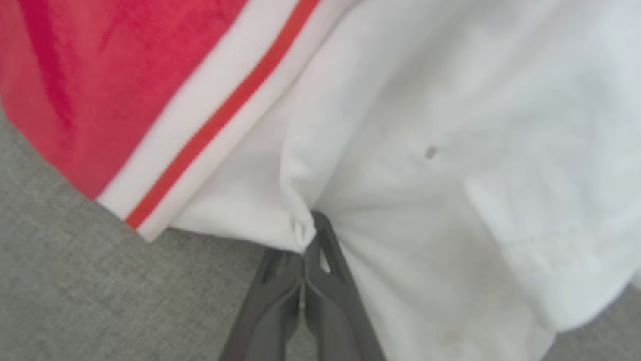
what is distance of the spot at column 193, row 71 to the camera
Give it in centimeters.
That's 7.8 centimeters.
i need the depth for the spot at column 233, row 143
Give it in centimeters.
The camera is 8.3 centimeters from the spot at column 233, row 143.
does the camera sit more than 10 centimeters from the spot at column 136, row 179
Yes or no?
No
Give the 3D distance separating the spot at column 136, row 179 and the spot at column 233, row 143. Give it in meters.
0.024 meters
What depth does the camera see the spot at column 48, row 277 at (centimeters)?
Maybe 9.5 centimeters.
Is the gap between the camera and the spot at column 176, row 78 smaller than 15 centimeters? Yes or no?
Yes
